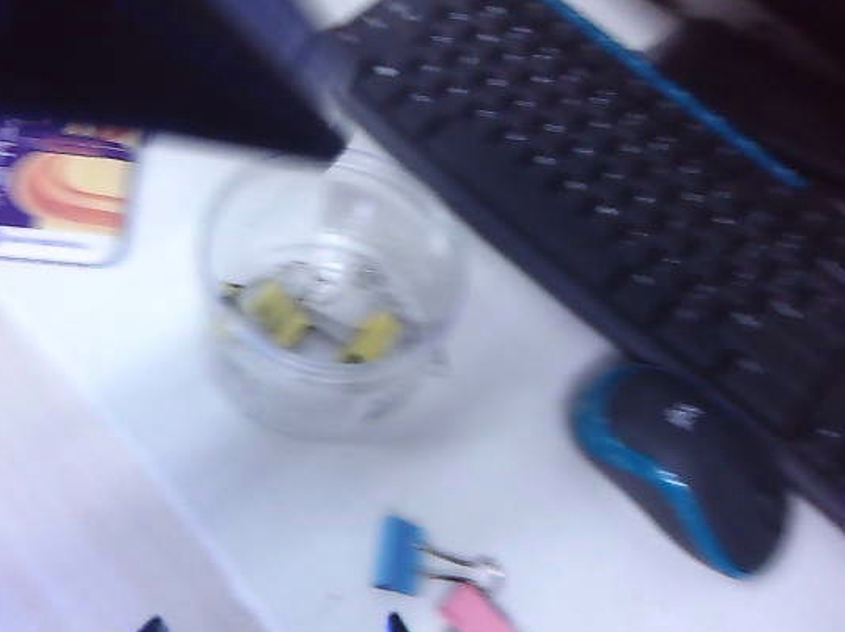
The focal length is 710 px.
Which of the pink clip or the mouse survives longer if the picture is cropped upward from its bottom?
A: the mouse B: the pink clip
A: the mouse
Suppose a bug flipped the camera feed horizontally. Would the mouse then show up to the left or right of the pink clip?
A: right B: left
B: left
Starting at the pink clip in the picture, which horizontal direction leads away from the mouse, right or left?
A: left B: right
A: left
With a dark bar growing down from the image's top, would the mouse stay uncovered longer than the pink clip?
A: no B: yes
A: no
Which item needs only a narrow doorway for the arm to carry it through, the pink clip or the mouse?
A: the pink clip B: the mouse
A: the pink clip
